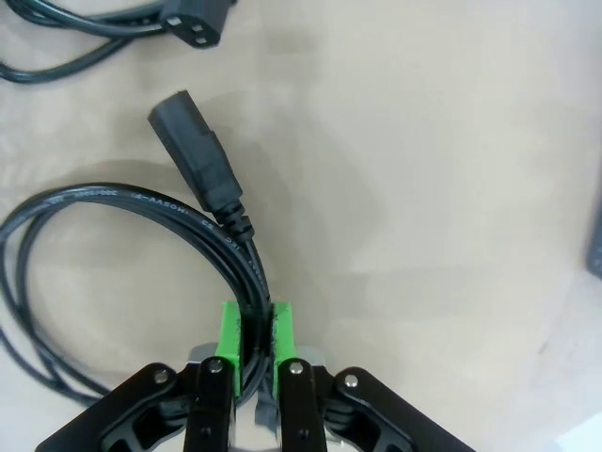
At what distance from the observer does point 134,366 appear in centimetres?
17.5

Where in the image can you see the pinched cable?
[202, 169]

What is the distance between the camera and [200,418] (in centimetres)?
7.5

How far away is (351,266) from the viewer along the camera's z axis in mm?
169

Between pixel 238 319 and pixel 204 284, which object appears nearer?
pixel 238 319

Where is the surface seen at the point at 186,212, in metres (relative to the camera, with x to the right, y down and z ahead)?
(-0.043, -0.008, 0.124)

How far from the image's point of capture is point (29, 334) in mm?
157

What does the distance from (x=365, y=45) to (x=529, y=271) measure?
0.563 ft

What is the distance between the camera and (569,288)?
204mm

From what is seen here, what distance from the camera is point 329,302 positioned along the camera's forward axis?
17.5 centimetres

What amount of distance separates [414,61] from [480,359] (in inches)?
7.79

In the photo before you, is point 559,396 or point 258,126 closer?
point 258,126

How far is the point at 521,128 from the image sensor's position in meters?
0.155

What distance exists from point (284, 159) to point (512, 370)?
0.239 meters

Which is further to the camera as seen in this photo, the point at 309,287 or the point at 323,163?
the point at 309,287

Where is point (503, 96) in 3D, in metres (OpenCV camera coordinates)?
(0.106, -0.072, 0.148)

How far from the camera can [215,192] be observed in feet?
0.388

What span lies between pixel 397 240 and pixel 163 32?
145mm
